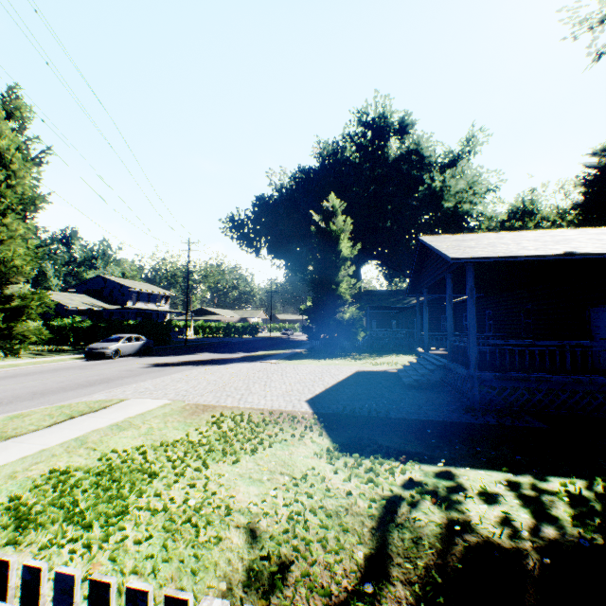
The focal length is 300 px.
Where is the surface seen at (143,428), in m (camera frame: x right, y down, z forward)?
(-3.76, 2.96, 7.14)

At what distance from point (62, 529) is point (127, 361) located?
1835 cm

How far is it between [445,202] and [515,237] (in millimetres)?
32134

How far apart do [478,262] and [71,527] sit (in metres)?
11.1

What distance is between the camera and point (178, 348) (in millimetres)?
29531

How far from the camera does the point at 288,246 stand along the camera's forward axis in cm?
4925

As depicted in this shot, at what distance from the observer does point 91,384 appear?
12000 millimetres

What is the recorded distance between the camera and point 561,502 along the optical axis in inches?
169

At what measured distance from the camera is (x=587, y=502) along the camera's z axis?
4309mm

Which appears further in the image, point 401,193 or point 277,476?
point 401,193

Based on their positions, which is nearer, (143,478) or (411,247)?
(143,478)

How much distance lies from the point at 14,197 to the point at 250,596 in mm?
26360

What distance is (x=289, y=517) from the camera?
13.8 feet

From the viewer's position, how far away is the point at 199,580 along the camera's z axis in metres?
3.42

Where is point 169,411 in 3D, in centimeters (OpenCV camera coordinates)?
(-376, 306, 855)

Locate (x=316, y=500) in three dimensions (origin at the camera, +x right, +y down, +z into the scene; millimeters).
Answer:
(205, 2955, 4535)

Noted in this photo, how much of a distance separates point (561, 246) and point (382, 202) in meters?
39.7

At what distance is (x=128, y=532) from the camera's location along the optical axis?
3830 mm

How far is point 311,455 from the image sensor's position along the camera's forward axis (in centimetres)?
578

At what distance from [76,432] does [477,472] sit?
8040mm

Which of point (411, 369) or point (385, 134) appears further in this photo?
point (385, 134)

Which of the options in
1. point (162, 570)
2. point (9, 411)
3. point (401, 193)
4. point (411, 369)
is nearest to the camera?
point (162, 570)

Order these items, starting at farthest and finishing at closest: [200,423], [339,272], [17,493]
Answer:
[339,272], [200,423], [17,493]
